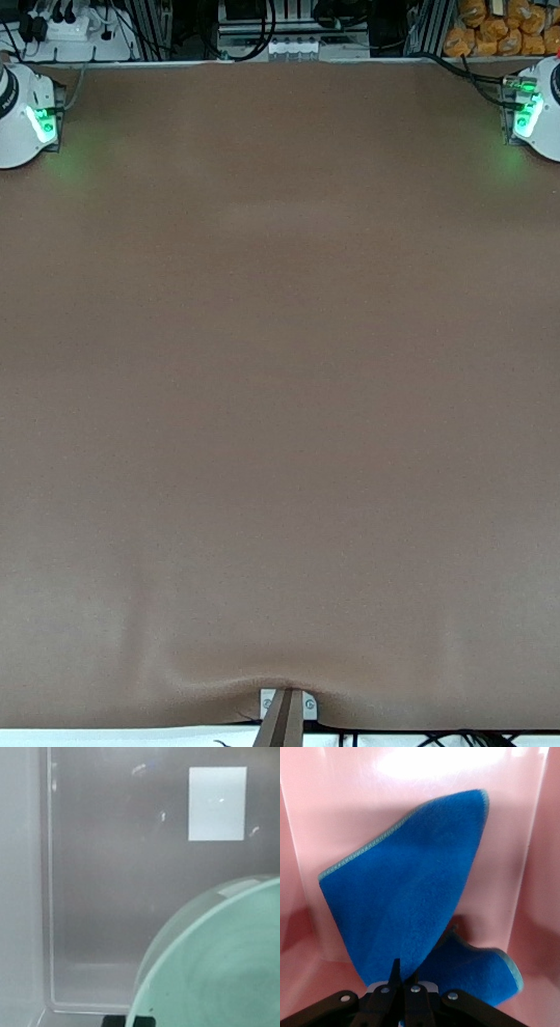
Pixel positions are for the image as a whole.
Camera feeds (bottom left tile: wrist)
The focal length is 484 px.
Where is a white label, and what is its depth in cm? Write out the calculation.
Pixel: (217, 802)
Edge pixels: (217, 767), (217, 840)
Size in pixels = 840 - 767 = 73 px
Physical size ~ 4.6 cm
Distance = focal length * physical size / size in pixels = 484 * 4.6 / 73 = 30.5 cm
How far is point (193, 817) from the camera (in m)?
0.306
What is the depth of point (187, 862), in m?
0.313
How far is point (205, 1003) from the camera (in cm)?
21.5
